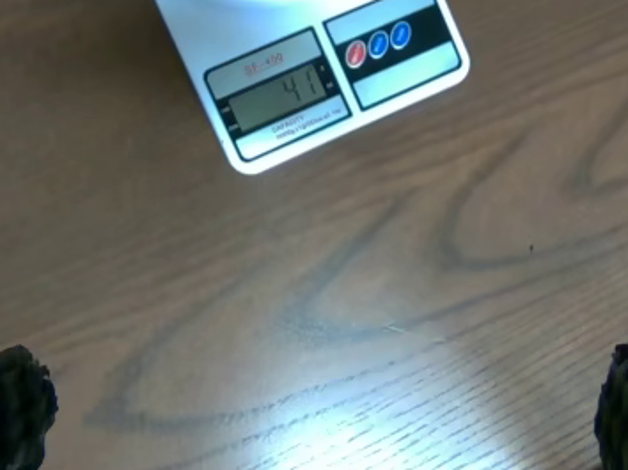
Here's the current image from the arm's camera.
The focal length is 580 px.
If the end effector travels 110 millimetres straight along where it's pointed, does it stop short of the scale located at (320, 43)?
Yes
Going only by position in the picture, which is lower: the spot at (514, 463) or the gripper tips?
The spot at (514, 463)
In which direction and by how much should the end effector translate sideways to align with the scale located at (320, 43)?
6 millimetres to the left
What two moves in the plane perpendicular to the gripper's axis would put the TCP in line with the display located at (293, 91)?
21 millimetres to the left, 22 millimetres down
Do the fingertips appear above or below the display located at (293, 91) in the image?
Below
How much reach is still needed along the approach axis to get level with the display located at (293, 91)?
242 millimetres
